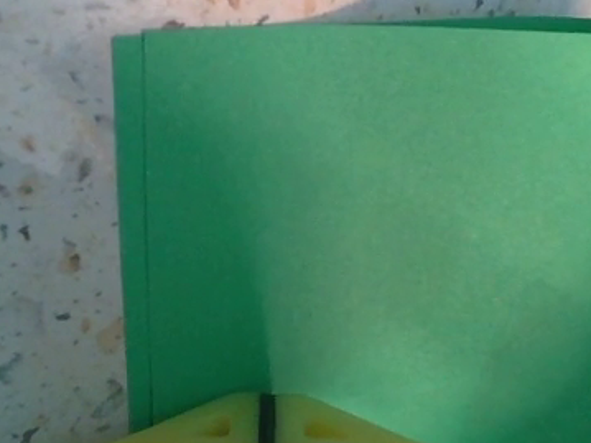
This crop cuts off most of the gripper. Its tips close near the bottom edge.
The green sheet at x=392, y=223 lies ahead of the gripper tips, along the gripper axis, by one centimetre.
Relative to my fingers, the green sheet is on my right.
